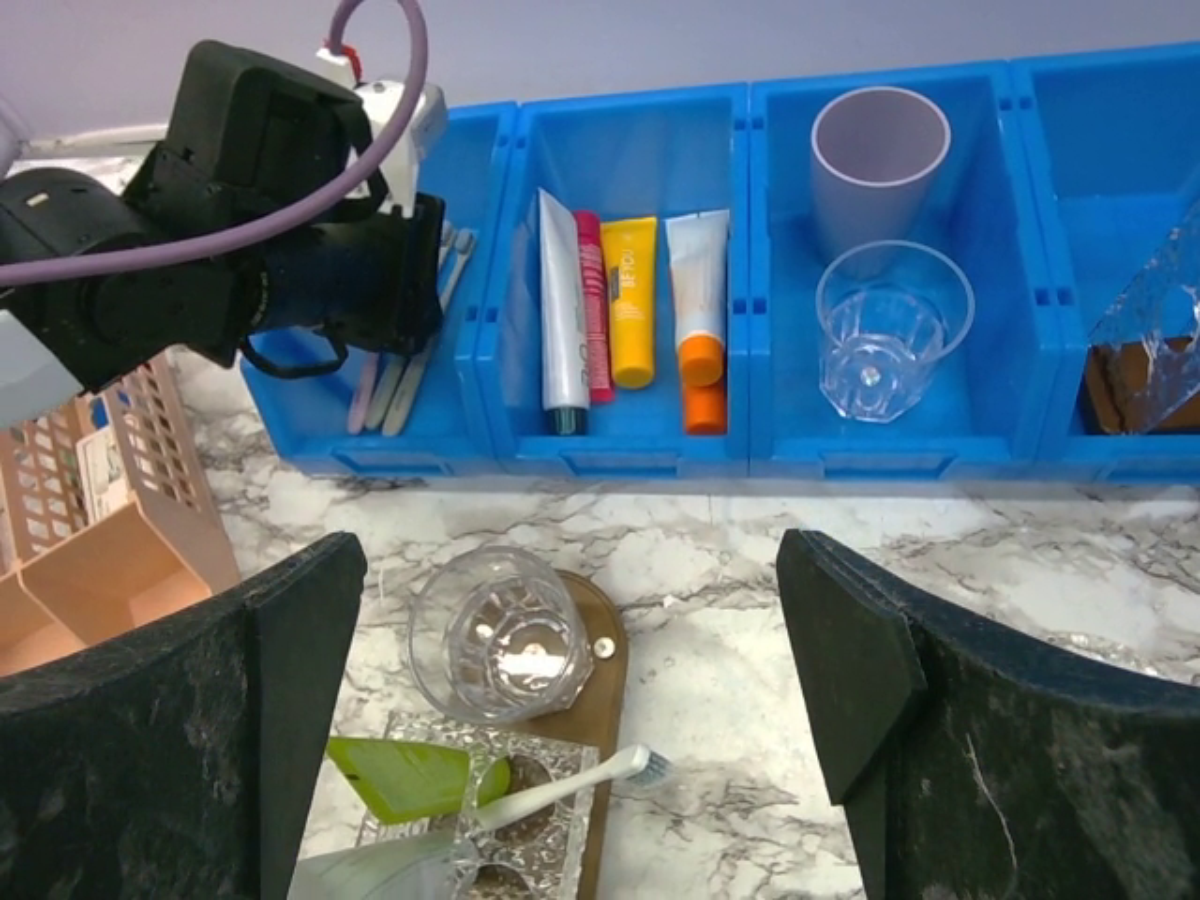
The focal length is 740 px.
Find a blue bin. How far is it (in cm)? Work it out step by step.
Position in the image: (660, 154)
Endpoints: (612, 96), (612, 477)
Size in the image = 477 - 96 = 381 px
Real size ≈ 25.0 cm
Distance from the camera = focal length · real size / size in the image = 740 · 25.0 / 381 = 48.6 cm
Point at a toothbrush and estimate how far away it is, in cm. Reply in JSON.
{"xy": [634, 764], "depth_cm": 26.1}
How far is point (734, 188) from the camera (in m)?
0.434
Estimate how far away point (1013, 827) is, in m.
0.068
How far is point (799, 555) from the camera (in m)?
0.135
